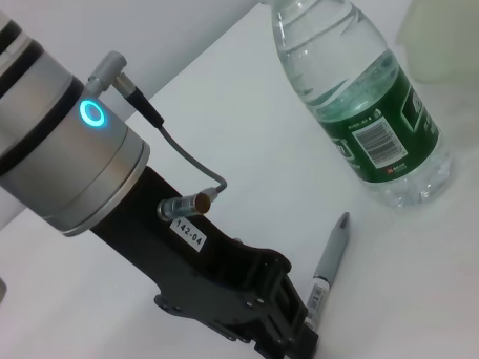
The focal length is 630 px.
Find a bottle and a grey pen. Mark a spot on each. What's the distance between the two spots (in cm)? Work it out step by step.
Bottle: at (344, 72), depth: about 34.8 cm
Grey pen: at (316, 303), depth: about 37.5 cm
Offset in the image plane: about 13.4 cm
Depth offset = 37.5 - 34.8 = 2.7 cm
Distance = sqrt(offset in the image plane^2 + depth offset^2) = sqrt(13.4^2 + 2.7^2) = 13.7 cm
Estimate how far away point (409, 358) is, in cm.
32.1
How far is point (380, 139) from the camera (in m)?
0.366
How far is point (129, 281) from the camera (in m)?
0.531
